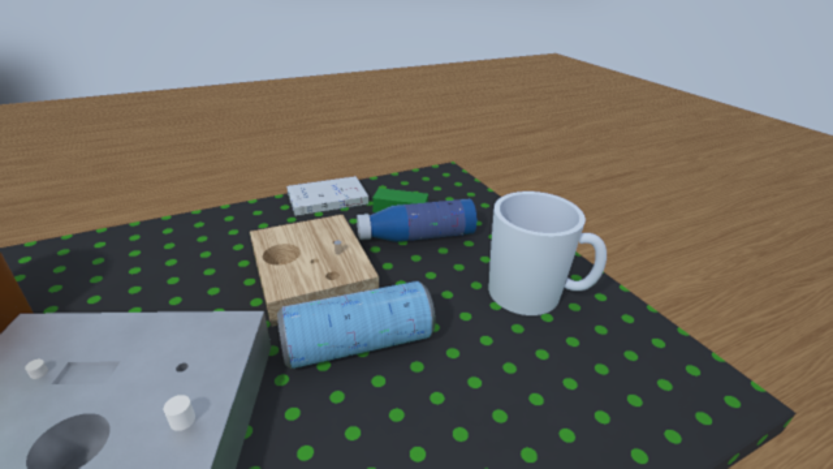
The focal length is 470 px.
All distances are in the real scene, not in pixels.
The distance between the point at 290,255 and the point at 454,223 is 19.8 cm.
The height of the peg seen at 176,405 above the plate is 1.6 cm.
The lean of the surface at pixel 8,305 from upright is 1°.
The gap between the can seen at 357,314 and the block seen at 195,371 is 1.1 cm.
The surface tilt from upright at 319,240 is 90°.
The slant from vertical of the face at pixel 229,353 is 90°.
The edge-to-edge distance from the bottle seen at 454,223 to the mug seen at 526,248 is 6.8 cm.
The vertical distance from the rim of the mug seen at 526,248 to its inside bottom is 9.7 cm.
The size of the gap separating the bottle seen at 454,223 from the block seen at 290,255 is 1.0 cm.
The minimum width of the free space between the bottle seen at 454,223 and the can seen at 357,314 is 11.4 cm.
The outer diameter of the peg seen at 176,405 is 1.6 cm.
